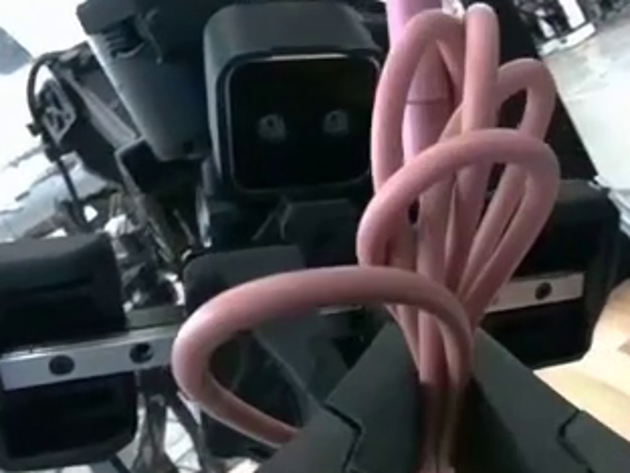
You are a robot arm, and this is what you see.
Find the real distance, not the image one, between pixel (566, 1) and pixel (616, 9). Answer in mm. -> 332 mm
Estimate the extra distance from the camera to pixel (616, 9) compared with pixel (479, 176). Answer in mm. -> 3948 mm
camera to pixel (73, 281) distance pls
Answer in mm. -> 170 mm
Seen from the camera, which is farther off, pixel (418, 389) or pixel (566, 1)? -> pixel (566, 1)
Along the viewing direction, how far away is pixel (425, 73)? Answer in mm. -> 94 mm
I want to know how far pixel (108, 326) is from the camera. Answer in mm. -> 179 mm
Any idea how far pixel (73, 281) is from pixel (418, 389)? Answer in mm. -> 113 mm
